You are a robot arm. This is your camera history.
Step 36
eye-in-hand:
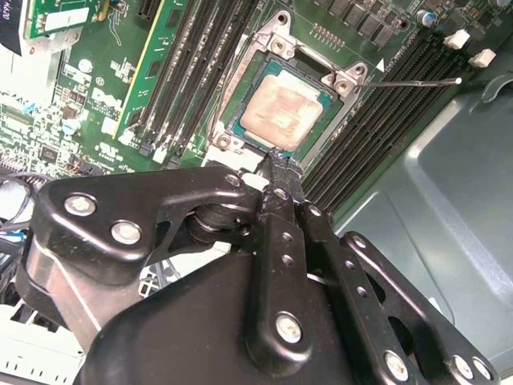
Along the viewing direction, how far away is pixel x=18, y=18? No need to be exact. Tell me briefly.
Pixel x=18, y=18 lies at roughly 0.12 m from the camera.
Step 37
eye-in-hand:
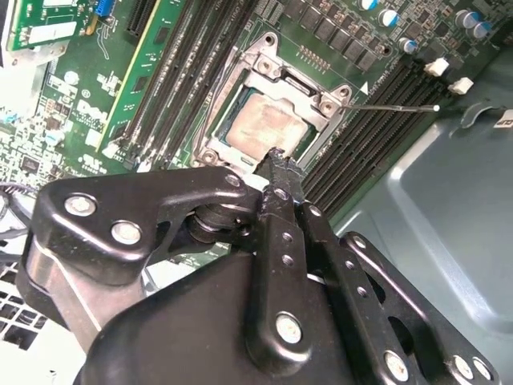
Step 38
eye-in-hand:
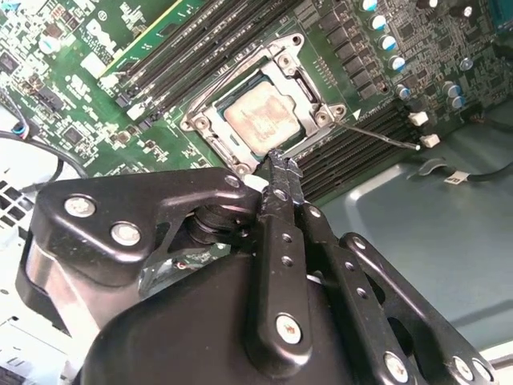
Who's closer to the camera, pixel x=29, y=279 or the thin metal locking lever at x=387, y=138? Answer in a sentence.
Looking at pixel x=29, y=279 and the thin metal locking lever at x=387, y=138, the camera sits closer to pixel x=29, y=279.
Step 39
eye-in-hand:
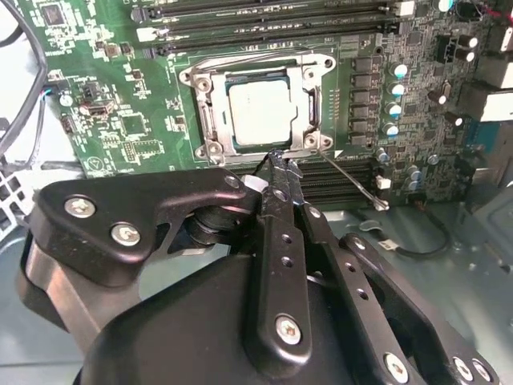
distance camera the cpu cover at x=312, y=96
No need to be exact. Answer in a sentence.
Looking through the camera, the cpu cover at x=312, y=96 is about 0.21 m away.
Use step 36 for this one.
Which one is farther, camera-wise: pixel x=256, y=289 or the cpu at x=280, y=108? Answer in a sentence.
Of pixel x=256, y=289 and the cpu at x=280, y=108, the more remote from the camera is the cpu at x=280, y=108.
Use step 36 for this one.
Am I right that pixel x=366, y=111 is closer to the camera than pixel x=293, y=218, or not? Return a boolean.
False
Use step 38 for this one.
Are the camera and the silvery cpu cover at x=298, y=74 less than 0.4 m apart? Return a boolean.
True
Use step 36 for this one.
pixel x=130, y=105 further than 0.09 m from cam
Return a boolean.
True
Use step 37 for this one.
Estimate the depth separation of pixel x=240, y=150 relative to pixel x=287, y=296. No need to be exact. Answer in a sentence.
The distance from the camera to pixel x=240, y=150 exceeds that to pixel x=287, y=296 by 0.14 m.
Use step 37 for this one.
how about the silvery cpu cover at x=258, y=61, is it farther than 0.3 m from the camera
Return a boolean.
False
